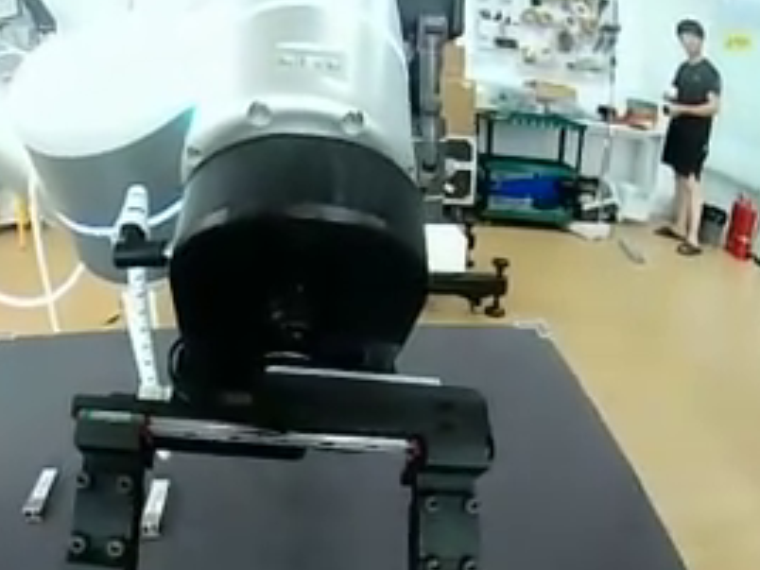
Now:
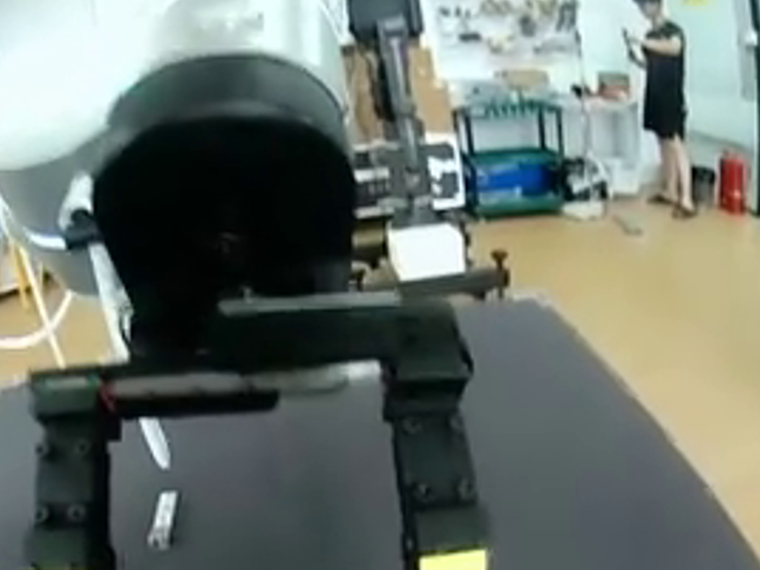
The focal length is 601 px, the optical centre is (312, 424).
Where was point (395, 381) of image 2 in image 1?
[423, 459]
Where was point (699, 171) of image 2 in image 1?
[710, 211]
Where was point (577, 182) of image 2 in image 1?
[588, 201]
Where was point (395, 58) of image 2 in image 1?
[430, 54]
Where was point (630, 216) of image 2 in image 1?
[635, 243]
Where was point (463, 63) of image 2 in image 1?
[495, 68]
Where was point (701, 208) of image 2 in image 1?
[707, 247]
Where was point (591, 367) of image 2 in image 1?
[581, 409]
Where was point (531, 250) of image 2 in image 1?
[532, 262]
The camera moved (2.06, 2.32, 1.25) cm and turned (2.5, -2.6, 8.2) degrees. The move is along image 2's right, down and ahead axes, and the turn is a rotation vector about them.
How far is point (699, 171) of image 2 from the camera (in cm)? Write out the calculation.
Match in image 1: (710, 211)
Lens distortion: too large to triangulate
Depth by eye ≈ 328.9 cm
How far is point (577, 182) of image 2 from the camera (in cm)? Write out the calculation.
Match in image 1: (588, 201)
Lens distortion: too large to triangulate
Depth by eye ≈ 331.4 cm
